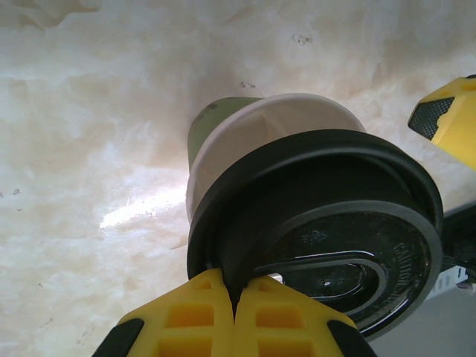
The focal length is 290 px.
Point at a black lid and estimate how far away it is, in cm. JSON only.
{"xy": [331, 210], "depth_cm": 7.3}
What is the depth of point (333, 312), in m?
0.067
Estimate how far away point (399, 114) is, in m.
0.260
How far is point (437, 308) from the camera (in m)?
0.394
